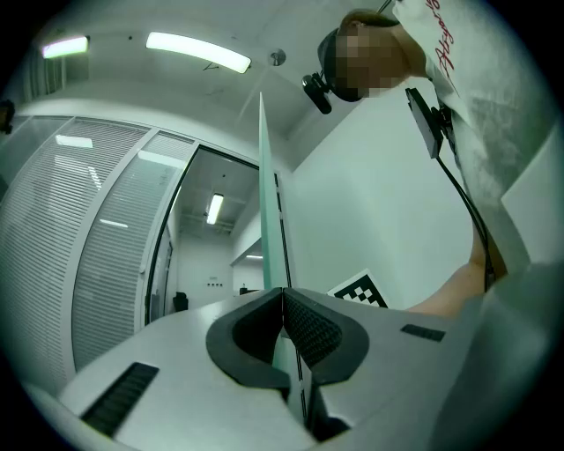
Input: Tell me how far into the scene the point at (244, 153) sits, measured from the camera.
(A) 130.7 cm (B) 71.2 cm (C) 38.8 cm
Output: A
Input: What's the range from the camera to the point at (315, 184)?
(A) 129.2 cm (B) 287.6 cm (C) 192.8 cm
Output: A
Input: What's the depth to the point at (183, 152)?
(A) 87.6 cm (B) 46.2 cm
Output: A
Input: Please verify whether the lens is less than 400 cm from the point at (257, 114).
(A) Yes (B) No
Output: A
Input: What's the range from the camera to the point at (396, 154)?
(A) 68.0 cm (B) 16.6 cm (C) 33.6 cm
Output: A
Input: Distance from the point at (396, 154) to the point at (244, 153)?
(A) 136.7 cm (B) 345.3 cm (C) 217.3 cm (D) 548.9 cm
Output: A
